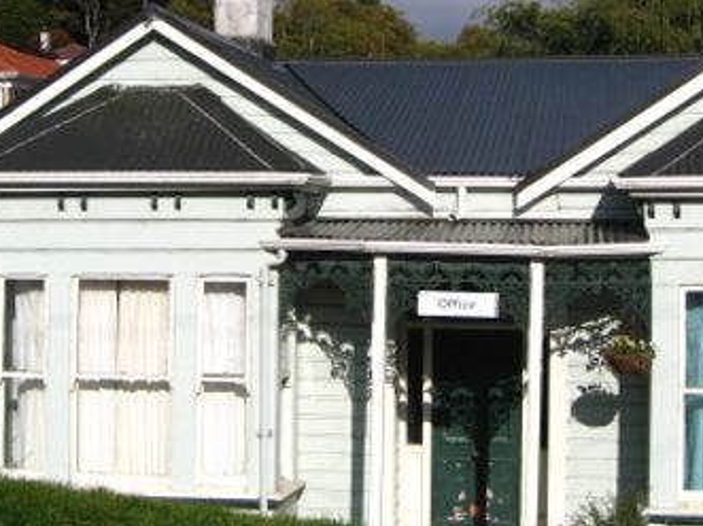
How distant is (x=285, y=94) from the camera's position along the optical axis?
1369cm

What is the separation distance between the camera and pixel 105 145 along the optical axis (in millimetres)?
13467

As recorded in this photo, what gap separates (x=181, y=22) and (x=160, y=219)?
223 cm

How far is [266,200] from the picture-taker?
13.0m

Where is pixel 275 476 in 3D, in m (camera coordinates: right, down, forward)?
(-0.67, 1.88, 13.18)

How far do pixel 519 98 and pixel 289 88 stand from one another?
9.91ft

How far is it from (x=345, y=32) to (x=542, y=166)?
59152mm

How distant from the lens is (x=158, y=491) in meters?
13.3

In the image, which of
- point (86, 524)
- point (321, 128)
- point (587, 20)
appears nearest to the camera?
point (86, 524)

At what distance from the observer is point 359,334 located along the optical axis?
13.9 metres

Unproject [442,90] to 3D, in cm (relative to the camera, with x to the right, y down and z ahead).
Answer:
(102, -193, 1633)

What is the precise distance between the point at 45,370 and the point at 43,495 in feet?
5.49

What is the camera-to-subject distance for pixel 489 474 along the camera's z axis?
1405 cm

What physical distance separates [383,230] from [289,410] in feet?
6.31

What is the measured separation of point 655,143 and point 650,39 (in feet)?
123

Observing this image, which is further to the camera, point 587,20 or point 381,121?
point 587,20

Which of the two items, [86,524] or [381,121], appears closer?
[86,524]

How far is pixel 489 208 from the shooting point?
45.1 feet

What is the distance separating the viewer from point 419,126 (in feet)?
50.1

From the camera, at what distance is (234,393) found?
13268mm

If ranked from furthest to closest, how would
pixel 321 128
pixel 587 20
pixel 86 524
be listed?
pixel 587 20, pixel 321 128, pixel 86 524

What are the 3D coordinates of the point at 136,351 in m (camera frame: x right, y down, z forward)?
(-1.94, 0.79, 13.46)

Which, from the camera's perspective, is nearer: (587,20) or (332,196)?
(332,196)
